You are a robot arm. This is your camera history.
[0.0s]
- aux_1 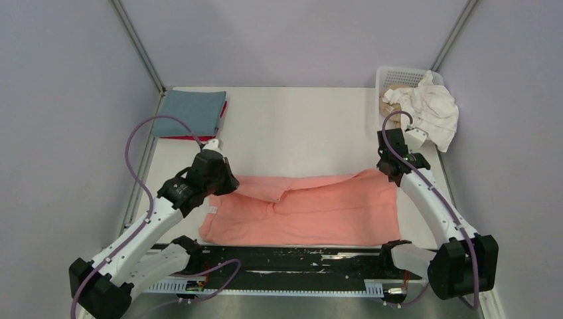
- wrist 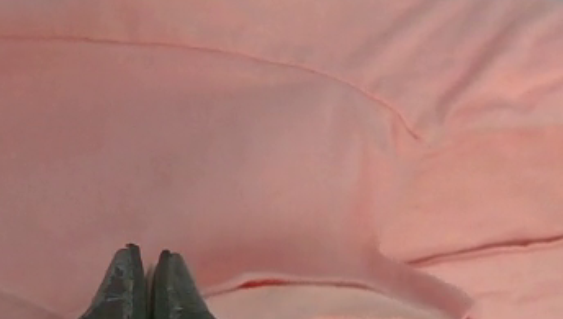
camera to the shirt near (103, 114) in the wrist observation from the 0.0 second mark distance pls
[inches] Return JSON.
{"value_in": 10.5}

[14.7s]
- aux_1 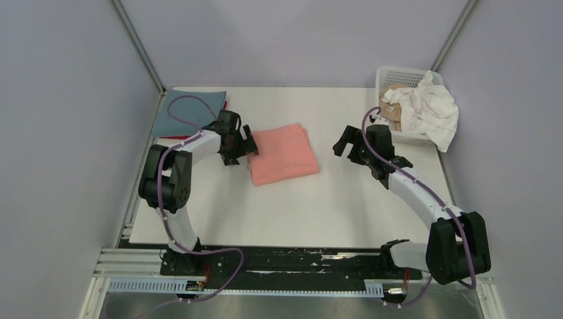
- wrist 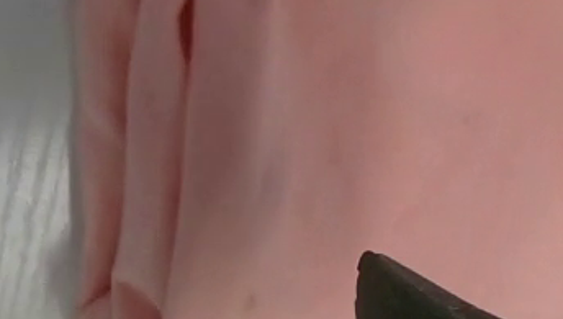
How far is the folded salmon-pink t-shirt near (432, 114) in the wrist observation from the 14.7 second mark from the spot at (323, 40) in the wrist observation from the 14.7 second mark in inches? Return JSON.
{"value_in": 1.8}

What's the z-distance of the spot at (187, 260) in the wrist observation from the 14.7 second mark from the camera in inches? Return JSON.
{"value_in": 7.1}

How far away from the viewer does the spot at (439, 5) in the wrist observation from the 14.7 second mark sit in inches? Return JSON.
{"value_in": 7.6}

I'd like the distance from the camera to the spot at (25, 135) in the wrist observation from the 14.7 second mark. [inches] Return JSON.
{"value_in": 6.4}

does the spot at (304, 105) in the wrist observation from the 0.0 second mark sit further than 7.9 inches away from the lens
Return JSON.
{"value": true}

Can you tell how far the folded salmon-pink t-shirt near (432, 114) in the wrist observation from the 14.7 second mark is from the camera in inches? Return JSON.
{"value_in": 8.1}

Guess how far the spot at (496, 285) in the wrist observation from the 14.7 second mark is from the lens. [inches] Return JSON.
{"value_in": 9.9}

